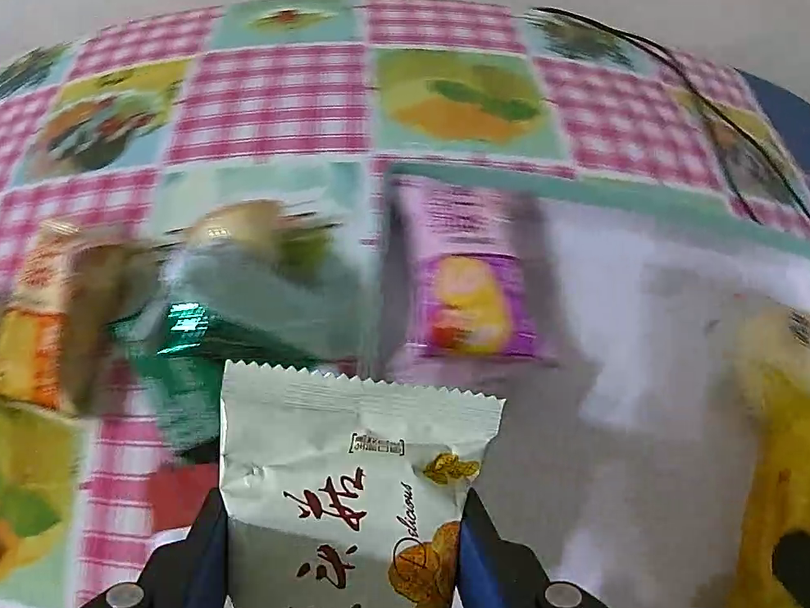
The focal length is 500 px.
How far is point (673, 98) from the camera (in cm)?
28.3
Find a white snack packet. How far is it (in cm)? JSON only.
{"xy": [342, 480], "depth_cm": 10.5}
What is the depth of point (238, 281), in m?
0.171
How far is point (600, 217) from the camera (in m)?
0.227
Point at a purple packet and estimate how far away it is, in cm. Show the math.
Pixel: (470, 299)
Endpoints: (410, 272), (520, 262)
Size in the image = √((520 - 410)² + (272 - 262)²) = 110 px
Real size ≈ 4.3 cm
Distance from the camera = focal length · real size / size in the image = 500 · 4.3 / 110 = 19.5 cm
